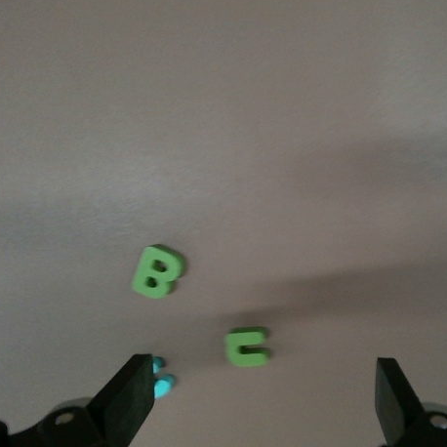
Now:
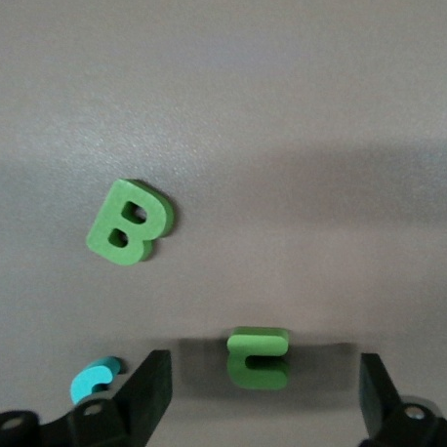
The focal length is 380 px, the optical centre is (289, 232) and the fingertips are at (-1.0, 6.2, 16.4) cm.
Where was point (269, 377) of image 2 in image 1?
[254, 358]
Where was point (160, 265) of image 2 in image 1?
[179, 295]
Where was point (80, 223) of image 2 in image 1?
[125, 275]
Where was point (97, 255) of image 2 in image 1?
[138, 293]
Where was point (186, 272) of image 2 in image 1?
[197, 298]
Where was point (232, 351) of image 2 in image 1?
[228, 344]
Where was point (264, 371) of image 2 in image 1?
[250, 354]
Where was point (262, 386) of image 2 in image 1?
[249, 364]
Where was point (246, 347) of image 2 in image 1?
[236, 341]
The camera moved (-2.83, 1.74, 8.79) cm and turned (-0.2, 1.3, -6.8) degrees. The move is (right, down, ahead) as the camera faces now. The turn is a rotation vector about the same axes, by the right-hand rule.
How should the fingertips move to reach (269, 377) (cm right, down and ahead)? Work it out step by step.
In image 1: (254, 358)
Lens distortion: small
Without the rotation = (254, 358) rotated by (0.2, -1.3, 6.8) degrees = (231, 351)
Disparity in x = 231 - 269 = -38 px
Pixels from centre = 231 - 289 = -58 px
Depth = (focal length · move right - pixels from centre · move ahead) / disparity = (380 · (-2.83) - (-58) · 8.79) / (-38) = (-1075.4 - (-509.82)) / (-38) = -565.58 / (-38) = 14.9 cm
Right of the camera = (x - centre x) · depth / focal length = (269 - 289) · 14.9 / 380 = -0.8 cm
Down from the camera = (y - centre y) · depth / focal length = (377 - 232) · 14.9 / 380 = 5.7 cm
Offset = (right, down, depth) - fingertips = (-0.8, 5.7, 14.9) - (-1.0, 6.2, 16.4) = (0.2, -0.5, -1.5) cm
If I closed now, would that point be between the fingertips? yes
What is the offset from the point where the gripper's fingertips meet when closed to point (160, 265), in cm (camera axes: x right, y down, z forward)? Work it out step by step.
In image 1: (179, 295)
Lens distortion: small
Without the rotation = (179, 295) rotated by (0.2, -1.3, 6.8) degrees = (163, 280)
Disparity in y = 280 - 265 = 15 px
Pixels from centre = 280 - 232 = 48 px
Depth = (focal length · move down - pixels from centre · move ahead) / disparity = (380 · 1.74 - 48 · 8.79) / 15 = (661.2 - 421.92) / 15 = 239.28 / 15 = 16.0 cm
Right of the camera = (x - centre x) · depth / focal length = (160 - 289) · 16.0 / 380 = -5.4 cm
Down from the camera = (y - centre y) · depth / focal length = (265 - 232) · 16.0 / 380 = 1.4 cm
Offset = (right, down, depth) - fingertips = (-5.4, 1.4, 16.0) - (-1.0, 6.2, 16.4) = (-4.4, -4.8, -0.4) cm
If I closed now, would that point be between the fingertips? no
